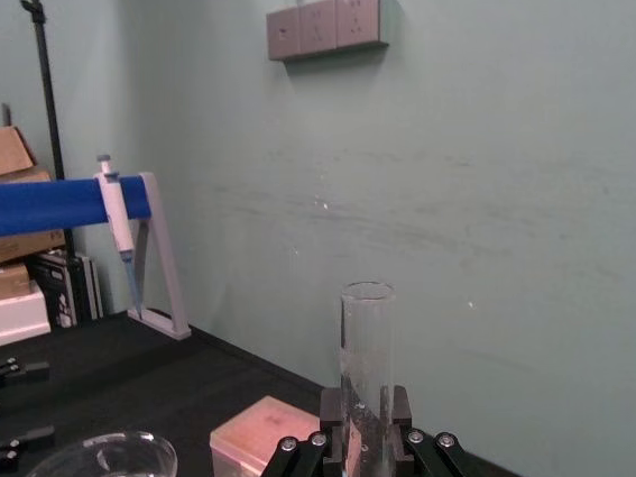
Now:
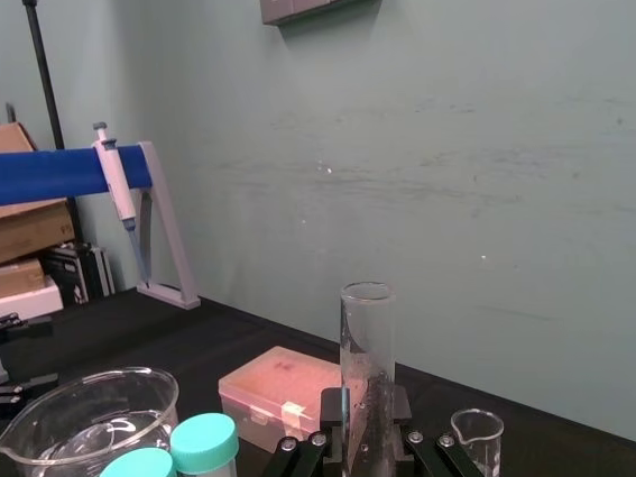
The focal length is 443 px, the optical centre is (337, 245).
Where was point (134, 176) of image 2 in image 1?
[133, 207]
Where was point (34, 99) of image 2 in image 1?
[31, 102]
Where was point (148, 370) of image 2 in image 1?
[149, 436]
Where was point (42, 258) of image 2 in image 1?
[28, 263]
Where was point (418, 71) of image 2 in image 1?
[418, 121]
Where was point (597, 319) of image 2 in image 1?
[576, 374]
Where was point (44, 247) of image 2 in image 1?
[31, 252]
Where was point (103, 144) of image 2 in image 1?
[106, 176]
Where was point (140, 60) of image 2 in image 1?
[144, 77]
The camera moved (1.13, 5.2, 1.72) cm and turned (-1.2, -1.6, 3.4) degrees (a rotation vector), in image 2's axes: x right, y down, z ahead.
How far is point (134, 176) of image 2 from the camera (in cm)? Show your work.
Same point in image 1: (133, 207)
Lens distortion: small
Corrected for the turn = (133, 207) rotated by (1.2, 1.6, -3.4) degrees = (145, 210)
Parallax in y = 210 - 176 = 34 px
Pixels from centre = 210 - 245 = -35 px
Depth = (focal length · move down - pixels from centre · move ahead) / parallax = (443 · 5.2 - (-35) · 1.72) / 34 = (2303.6 - (-60.2)) / 34 = 2363.8 / 34 = 69.5 cm
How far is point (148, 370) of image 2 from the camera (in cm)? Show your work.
Same point in image 1: (149, 436)
Lens distortion: small
Corrected for the turn = (149, 436) rotated by (1.2, 1.6, -3.4) degrees = (176, 433)
Parallax in y = 433 - 370 = 63 px
Pixels from centre = 433 - 245 = 188 px
Depth = (focal length · move down - pixels from centre · move ahead) / parallax = (443 · 5.2 - 188 · 1.72) / 63 = (2303.6 - 323.36) / 63 = 1980.24 / 63 = 31.4 cm
